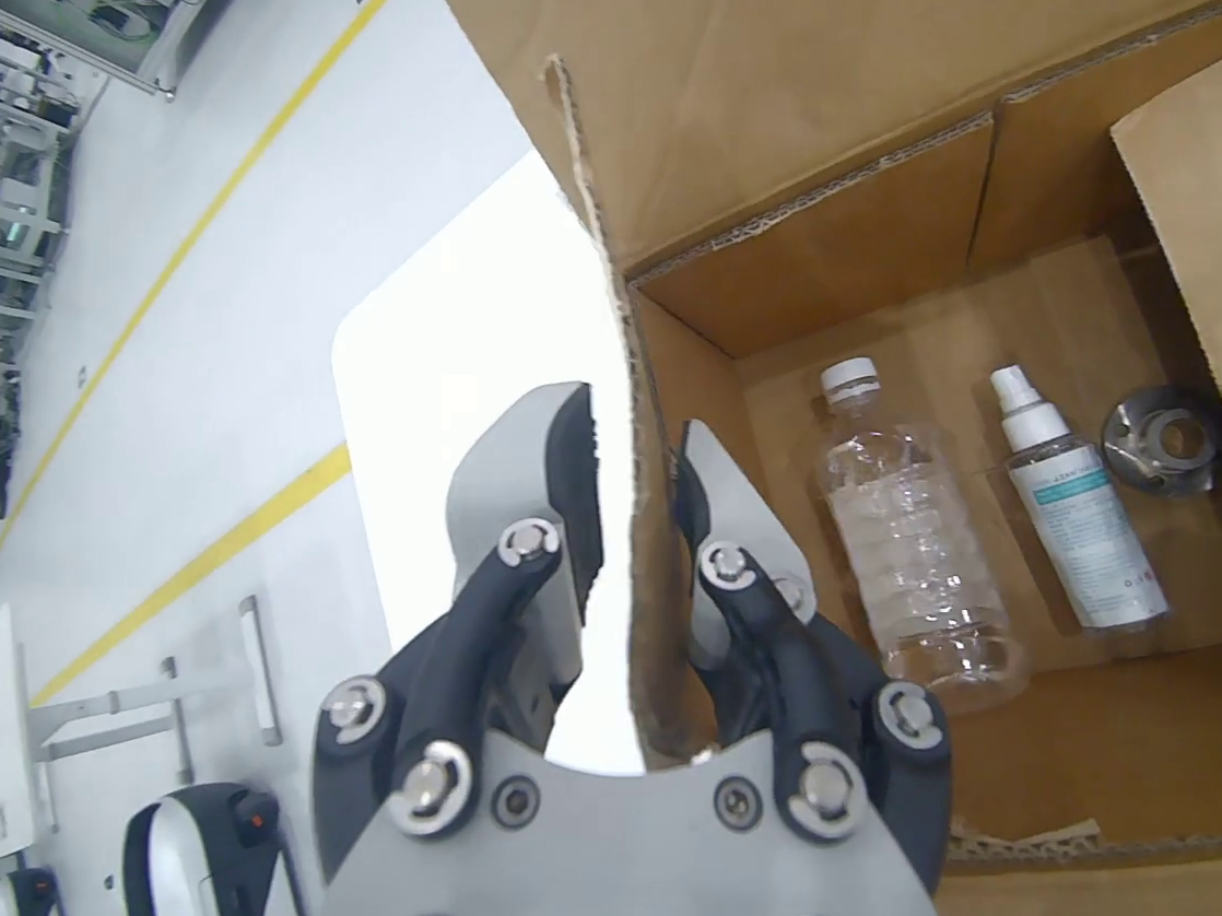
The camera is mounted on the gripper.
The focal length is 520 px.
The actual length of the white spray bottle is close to 14.1 cm.
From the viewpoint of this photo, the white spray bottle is 23.8 cm away.
